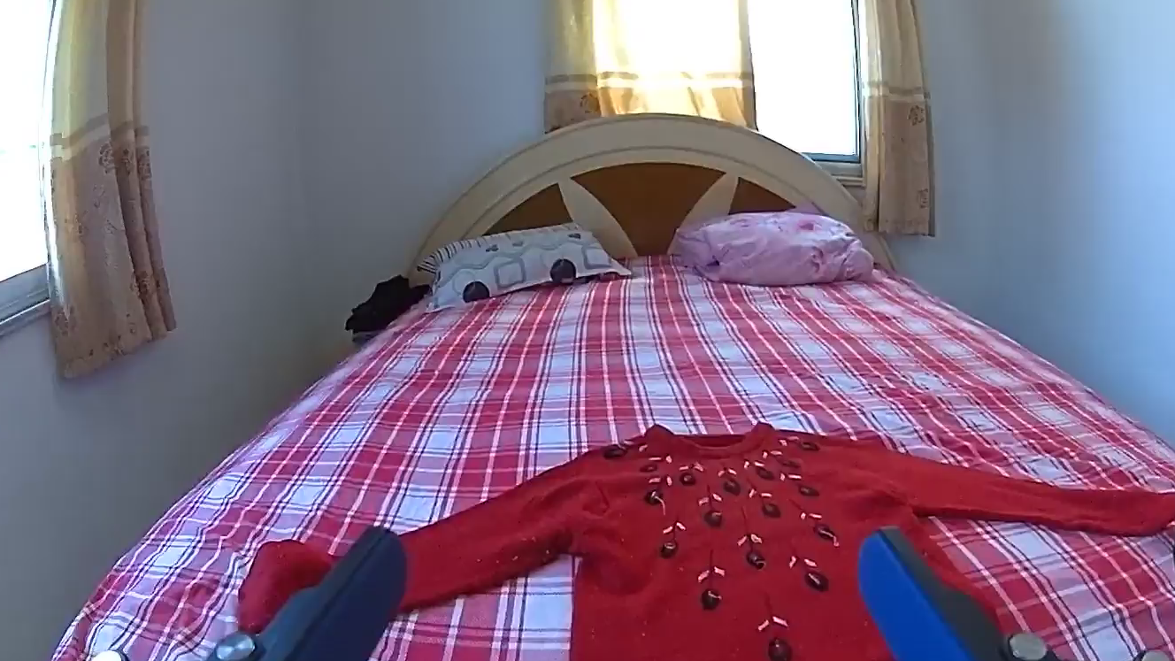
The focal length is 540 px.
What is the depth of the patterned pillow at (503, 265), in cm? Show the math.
Actual size ≈ 53.7 cm
Edge pixels: (433, 278), (602, 247)
Size in pixels = √((602 − 433)² + (278 − 247)²) = 172 px
Distance = focal length × actual size ÷ size in pixels = 540 × 53.7 ÷ 172 = 168.6 cm
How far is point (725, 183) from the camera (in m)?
1.925
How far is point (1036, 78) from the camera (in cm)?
145.5
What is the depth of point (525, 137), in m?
1.923
